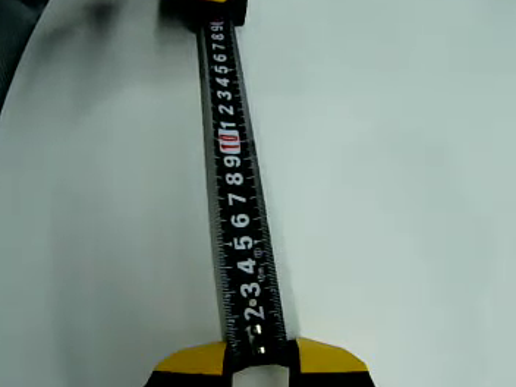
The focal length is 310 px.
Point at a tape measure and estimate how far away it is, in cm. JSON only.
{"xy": [247, 276], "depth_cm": 11.6}
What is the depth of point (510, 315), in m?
0.125
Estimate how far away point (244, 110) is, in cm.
14.8
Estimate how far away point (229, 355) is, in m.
0.096
